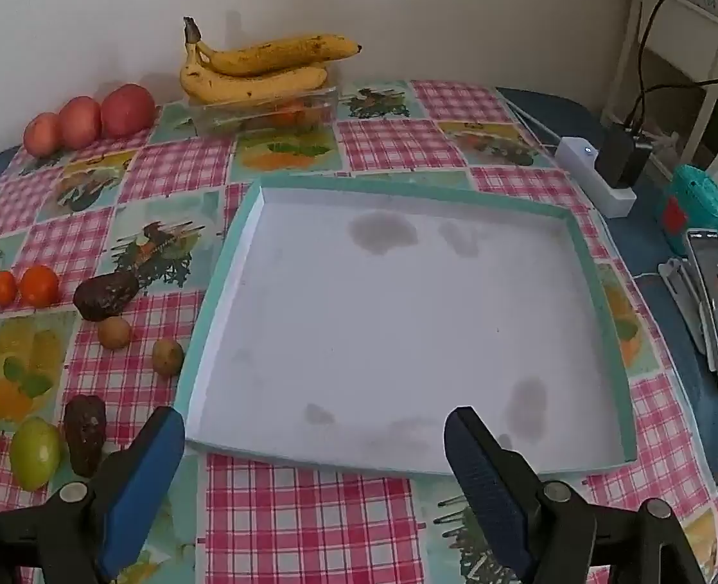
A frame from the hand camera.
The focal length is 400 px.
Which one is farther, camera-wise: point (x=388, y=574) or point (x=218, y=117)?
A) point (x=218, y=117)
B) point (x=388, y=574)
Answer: A
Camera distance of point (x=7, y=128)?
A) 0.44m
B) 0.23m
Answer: A
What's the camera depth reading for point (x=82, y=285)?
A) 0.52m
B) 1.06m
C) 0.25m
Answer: C
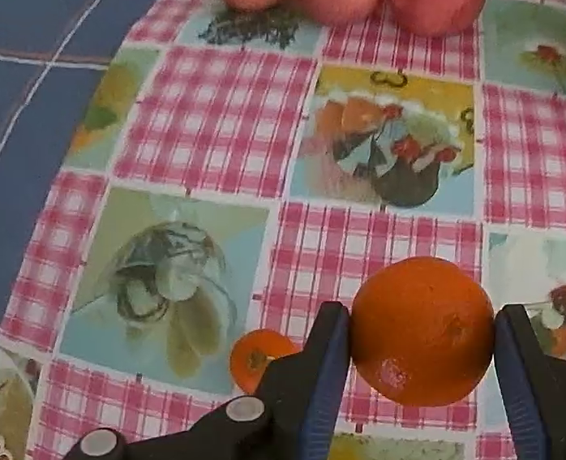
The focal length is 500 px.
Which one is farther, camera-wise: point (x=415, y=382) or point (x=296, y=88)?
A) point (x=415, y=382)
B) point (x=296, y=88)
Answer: B
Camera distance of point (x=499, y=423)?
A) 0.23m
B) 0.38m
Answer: A
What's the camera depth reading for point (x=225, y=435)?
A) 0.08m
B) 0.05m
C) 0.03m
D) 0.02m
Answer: A
